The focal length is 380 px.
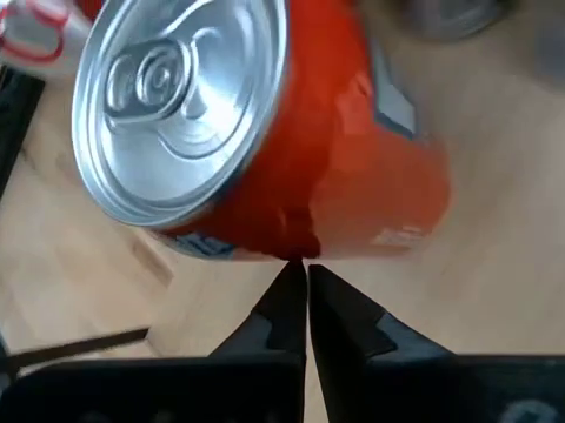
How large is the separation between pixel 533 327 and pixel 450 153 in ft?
0.238

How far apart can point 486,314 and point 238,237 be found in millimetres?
113

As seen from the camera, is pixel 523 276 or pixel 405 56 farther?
pixel 405 56

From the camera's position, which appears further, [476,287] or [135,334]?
[135,334]

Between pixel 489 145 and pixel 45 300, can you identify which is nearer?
pixel 489 145

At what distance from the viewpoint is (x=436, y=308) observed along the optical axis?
0.156 m

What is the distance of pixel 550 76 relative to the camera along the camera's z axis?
14.2 cm

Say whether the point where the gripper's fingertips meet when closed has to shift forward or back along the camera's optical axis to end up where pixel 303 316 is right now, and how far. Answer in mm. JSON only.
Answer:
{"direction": "back", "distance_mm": 37}

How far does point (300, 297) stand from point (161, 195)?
36 mm

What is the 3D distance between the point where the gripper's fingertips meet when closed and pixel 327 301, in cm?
3.0

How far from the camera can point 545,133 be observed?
0.141m

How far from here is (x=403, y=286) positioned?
16.4cm

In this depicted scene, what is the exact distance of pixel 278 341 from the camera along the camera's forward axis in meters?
0.062

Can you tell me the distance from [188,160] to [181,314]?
0.174m

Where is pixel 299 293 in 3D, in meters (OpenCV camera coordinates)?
(0.004, 0.018, 0.083)

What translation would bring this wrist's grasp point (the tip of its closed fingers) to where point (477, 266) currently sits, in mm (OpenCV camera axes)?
(67, 3, 40)

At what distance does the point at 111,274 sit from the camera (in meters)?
0.339

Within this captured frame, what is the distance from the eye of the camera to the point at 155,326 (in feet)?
0.783

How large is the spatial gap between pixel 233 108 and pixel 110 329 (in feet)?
1.059

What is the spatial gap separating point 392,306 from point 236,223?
109 millimetres

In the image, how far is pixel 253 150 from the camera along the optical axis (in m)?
0.070

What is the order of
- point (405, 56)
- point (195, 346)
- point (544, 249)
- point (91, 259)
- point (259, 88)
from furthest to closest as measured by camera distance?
point (91, 259) > point (195, 346) > point (405, 56) > point (544, 249) > point (259, 88)

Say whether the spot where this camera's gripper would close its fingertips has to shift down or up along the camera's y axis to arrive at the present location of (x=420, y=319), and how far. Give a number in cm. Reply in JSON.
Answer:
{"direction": "down", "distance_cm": 2.6}

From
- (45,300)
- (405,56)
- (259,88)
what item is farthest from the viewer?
(45,300)

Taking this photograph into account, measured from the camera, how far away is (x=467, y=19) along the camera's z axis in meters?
0.146

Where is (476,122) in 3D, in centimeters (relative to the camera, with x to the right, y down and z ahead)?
(7.8, -3.6, 15.4)

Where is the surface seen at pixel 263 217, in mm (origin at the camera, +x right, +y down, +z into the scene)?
(-4, 1, 81)
